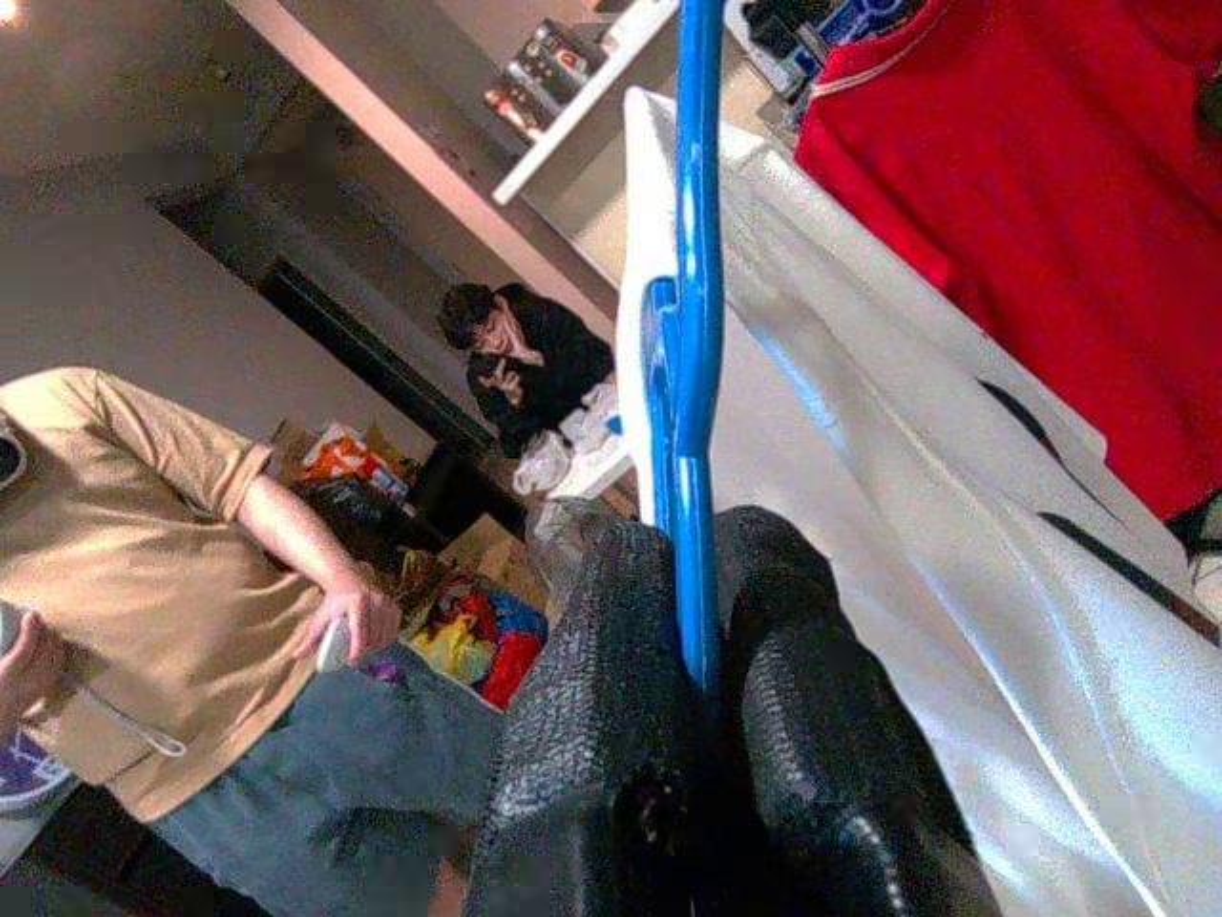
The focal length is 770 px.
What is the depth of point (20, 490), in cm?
90.7
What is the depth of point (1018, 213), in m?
0.807
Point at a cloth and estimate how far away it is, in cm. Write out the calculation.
Location: (176, 616)
Endpoints: (160, 398), (160, 814)
Span in pixels = 814 − 398 = 416 px
Physical span ≈ 53.3 cm
Distance from the camera = focal length × physical span / span in pixels = 770 × 53.3 / 416 = 98.7 cm
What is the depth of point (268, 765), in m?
0.960
